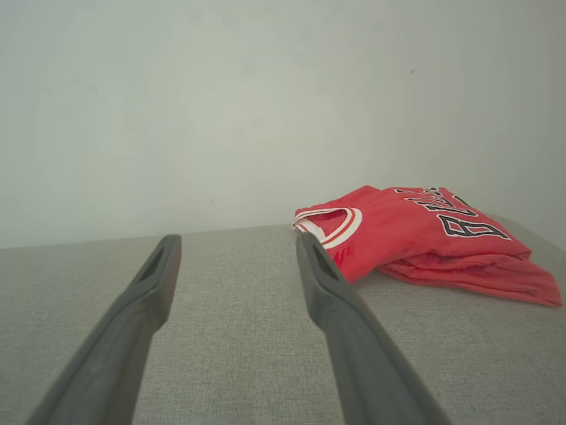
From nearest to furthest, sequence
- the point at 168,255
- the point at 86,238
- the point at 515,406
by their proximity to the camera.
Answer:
1. the point at 168,255
2. the point at 515,406
3. the point at 86,238

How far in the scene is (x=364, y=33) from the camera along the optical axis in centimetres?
51.7

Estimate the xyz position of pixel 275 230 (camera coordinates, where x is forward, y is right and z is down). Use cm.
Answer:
(45.1, -1.4, 2.8)

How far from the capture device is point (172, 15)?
19.35 inches

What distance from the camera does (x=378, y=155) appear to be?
58.9 centimetres

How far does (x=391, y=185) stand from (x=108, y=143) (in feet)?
1.889

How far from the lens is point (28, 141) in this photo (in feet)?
1.775

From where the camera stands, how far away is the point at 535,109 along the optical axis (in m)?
0.570

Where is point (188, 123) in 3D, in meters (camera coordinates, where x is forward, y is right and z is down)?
(0.551, -0.182, -0.171)

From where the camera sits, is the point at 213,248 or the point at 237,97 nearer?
the point at 213,248

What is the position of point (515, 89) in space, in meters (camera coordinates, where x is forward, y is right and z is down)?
(0.557, 0.406, -0.216)

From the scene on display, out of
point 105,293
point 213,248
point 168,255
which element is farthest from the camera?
point 213,248

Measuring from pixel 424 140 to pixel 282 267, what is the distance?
412mm

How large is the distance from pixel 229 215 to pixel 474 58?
1.707 feet

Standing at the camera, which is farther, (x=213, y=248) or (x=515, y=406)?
(x=213, y=248)

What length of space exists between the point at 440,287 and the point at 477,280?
1.24 inches

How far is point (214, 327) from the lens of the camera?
0.824 feet

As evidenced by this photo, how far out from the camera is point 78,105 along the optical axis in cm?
52.7

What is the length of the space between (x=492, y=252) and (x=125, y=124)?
60.5 centimetres

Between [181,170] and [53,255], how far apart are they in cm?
27.6

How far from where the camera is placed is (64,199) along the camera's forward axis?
1.916ft

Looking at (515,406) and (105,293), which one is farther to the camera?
(105,293)

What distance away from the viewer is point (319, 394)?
0.642ft
